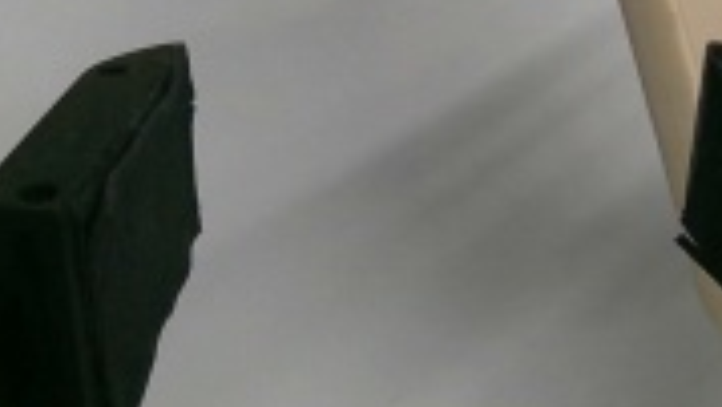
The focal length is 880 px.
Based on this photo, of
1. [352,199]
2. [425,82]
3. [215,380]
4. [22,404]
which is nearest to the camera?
[22,404]

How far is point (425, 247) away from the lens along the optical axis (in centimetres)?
26.5

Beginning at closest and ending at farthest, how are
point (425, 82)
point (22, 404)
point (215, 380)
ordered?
point (22, 404) → point (215, 380) → point (425, 82)

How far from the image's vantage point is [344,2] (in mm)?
297

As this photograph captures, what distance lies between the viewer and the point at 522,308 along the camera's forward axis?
26.8 cm

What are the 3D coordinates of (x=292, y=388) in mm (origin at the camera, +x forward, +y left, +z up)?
(232, 17, -47)

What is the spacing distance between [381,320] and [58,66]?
11.6cm

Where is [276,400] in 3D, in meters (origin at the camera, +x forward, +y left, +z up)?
(0.230, 0.021, -0.050)

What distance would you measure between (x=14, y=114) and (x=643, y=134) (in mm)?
213

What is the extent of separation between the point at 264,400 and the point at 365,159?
8.1 centimetres

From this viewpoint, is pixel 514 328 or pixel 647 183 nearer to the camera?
pixel 514 328

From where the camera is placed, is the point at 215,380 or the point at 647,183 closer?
the point at 215,380

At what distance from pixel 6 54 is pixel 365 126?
0.107 metres

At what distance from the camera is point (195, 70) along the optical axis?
264mm

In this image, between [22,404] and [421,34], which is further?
[421,34]

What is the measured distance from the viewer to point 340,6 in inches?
11.61

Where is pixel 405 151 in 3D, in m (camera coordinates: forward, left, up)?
(0.278, -0.014, 0.017)

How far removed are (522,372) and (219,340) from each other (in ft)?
0.290

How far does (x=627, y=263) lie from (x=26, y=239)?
246mm

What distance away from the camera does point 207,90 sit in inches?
10.32

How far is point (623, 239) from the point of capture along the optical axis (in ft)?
0.962

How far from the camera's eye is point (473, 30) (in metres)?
0.312

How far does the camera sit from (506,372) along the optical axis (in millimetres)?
256
